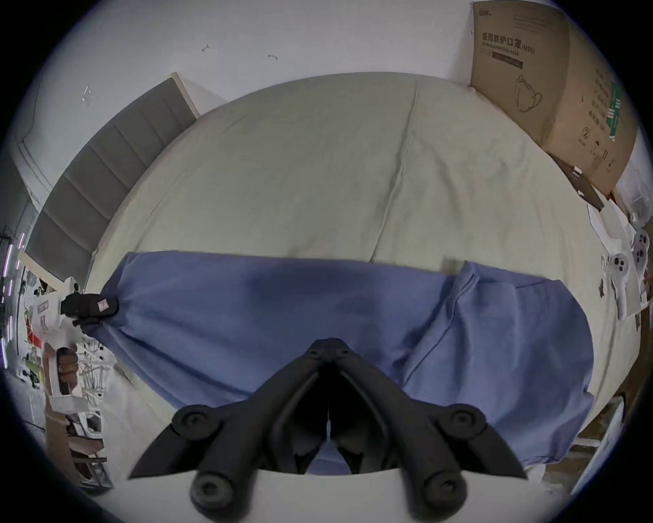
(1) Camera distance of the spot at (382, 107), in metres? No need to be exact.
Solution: I'd estimate 0.32m.
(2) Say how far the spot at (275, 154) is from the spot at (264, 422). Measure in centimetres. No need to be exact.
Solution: Straight line: 34cm.
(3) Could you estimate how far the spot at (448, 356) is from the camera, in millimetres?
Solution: It's roughly 119mm from the lens.
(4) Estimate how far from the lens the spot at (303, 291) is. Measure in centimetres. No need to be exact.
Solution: Depth: 16cm.
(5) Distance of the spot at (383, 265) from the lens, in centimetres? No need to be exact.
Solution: Estimated at 16cm.
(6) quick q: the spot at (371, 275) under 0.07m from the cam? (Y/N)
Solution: N
